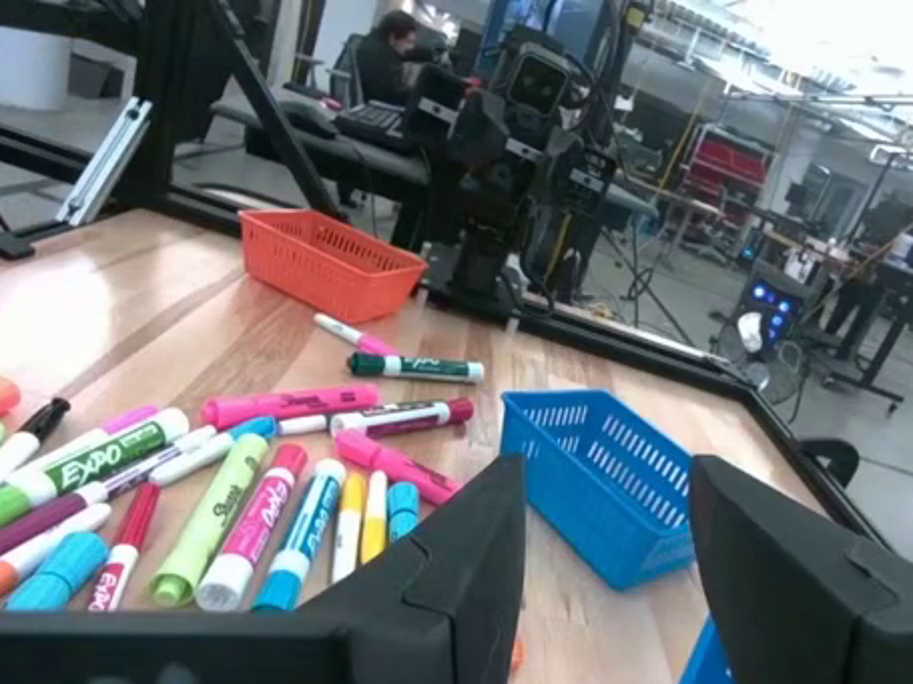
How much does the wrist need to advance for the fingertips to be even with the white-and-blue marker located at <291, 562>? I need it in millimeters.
Roughly 148 mm ahead of the tips.
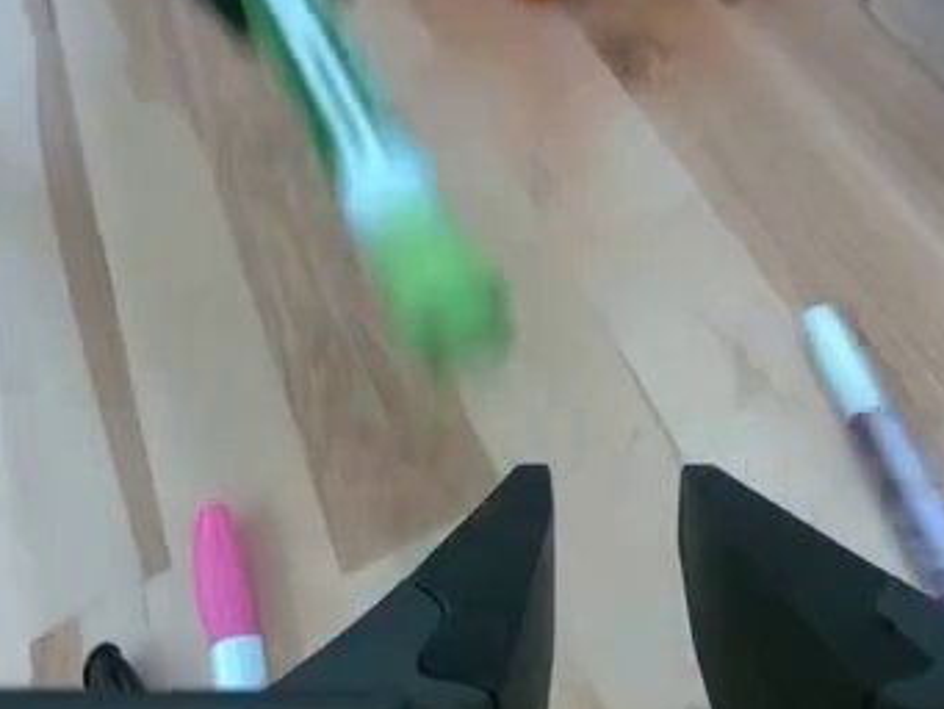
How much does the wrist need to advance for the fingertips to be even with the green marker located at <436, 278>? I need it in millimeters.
Roughly 37 mm ahead of the tips.
